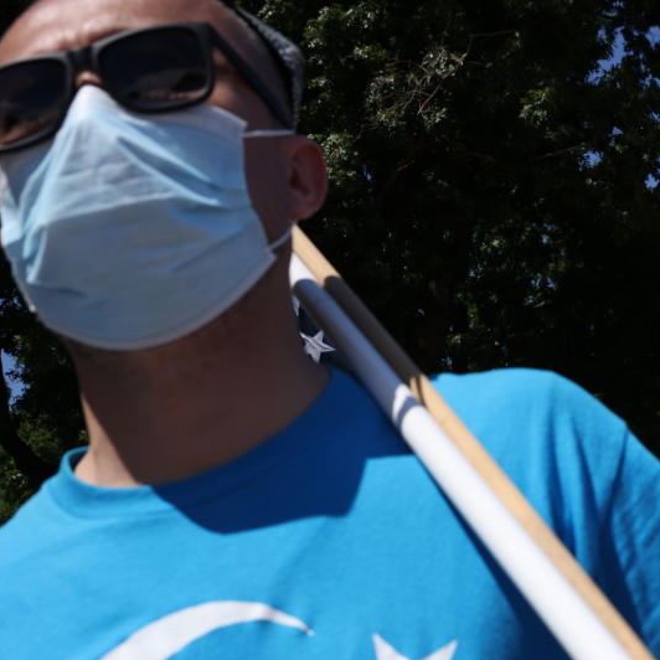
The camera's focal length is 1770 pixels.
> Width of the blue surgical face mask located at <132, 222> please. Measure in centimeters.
14.6cm, roughly.
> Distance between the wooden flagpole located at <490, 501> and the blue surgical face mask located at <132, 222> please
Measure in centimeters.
I get 25.3cm.
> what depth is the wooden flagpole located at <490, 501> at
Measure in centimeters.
It's 80.8cm away.
